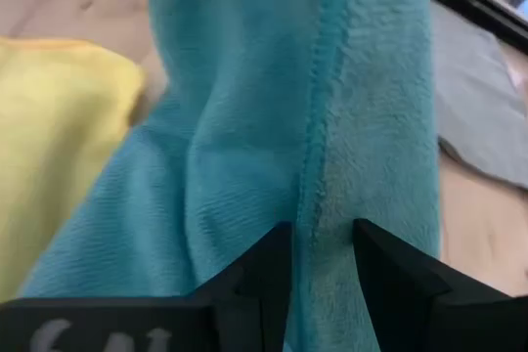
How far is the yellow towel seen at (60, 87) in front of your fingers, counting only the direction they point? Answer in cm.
About 6.6 cm.
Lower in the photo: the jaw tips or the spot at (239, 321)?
The spot at (239, 321).
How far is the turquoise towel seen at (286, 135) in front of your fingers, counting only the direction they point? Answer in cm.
About 1.8 cm.
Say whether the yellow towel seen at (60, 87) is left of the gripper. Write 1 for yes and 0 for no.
1
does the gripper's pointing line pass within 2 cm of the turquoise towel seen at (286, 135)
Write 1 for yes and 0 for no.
0
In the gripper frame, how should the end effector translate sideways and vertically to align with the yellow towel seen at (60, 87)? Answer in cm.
Left by 12.7 cm, up by 4.5 cm.
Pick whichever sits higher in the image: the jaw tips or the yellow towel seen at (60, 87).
The yellow towel seen at (60, 87).
